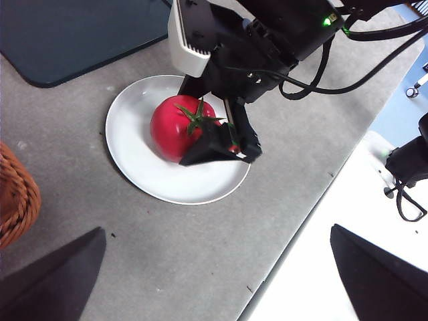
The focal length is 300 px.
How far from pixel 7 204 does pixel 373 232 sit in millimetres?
443

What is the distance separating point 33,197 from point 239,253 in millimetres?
220

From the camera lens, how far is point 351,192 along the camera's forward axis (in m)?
0.459

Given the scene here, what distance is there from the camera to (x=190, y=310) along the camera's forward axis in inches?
12.17

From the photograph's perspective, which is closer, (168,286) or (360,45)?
(168,286)

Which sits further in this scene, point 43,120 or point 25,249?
point 43,120

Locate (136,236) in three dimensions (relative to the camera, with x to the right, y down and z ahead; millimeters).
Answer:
(-88, 80, 323)

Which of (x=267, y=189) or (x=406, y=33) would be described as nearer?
(x=406, y=33)

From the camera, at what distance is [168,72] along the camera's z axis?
1.456 feet

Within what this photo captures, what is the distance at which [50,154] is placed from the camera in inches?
13.01

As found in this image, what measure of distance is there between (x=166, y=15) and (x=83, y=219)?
0.349 metres

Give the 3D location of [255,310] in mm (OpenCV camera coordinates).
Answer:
(39, 163, 331)

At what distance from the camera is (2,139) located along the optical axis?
1.048 feet

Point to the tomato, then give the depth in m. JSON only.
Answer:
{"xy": [170, 127], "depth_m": 0.327}

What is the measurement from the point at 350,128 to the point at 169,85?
322 millimetres

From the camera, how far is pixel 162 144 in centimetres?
33.6

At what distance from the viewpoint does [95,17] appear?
0.436 metres

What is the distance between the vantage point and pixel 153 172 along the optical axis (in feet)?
1.182
